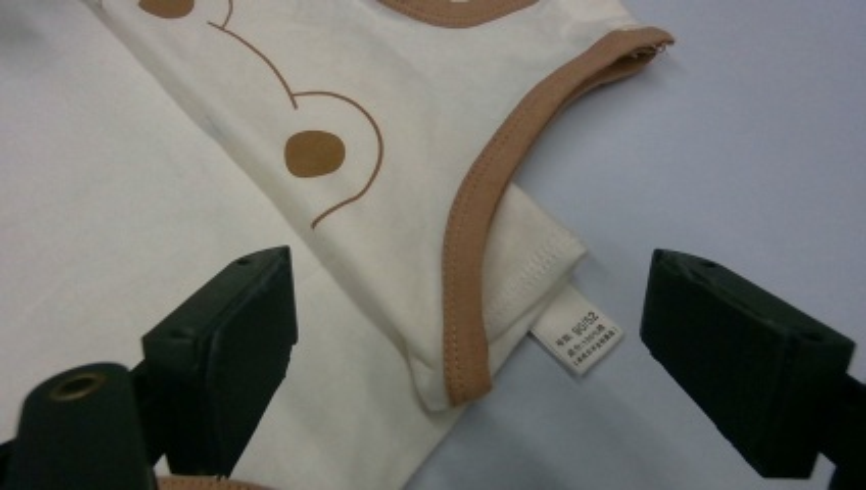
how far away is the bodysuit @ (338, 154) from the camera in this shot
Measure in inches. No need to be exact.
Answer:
6in
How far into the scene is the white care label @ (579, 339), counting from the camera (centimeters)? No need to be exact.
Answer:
13cm
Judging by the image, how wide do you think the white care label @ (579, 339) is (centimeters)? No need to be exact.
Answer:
2cm
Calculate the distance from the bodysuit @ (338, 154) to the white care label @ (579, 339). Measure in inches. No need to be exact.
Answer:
4in
